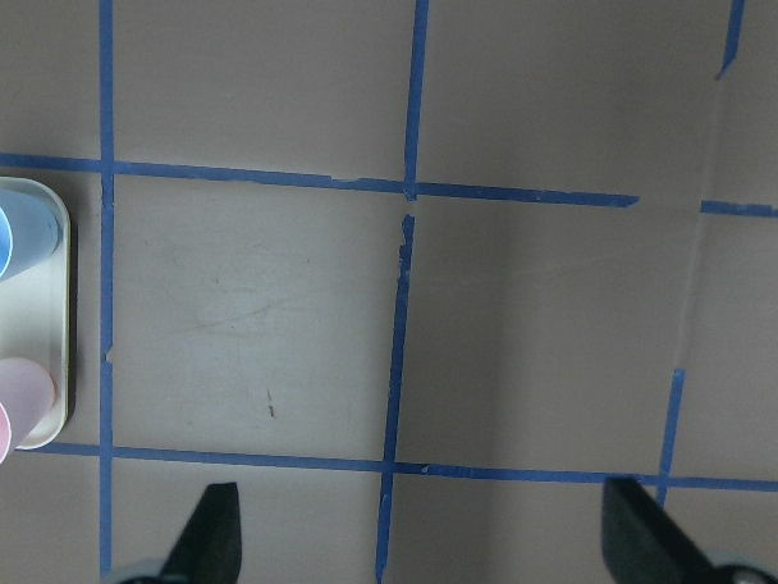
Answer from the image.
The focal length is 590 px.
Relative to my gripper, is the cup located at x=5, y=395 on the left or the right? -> Left
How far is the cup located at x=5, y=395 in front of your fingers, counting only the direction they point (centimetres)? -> 25.4 centimetres
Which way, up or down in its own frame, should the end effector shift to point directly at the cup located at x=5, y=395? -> Down
